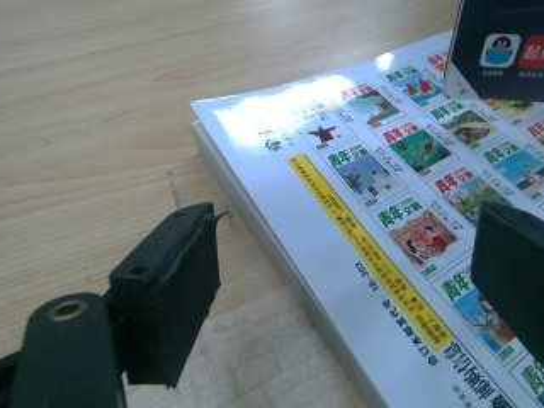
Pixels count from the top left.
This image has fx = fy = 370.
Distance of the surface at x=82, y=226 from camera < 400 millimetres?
yes

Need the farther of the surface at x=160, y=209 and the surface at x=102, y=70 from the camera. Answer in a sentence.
The surface at x=102, y=70 is further away.

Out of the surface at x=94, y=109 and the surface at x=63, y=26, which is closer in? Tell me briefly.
the surface at x=94, y=109

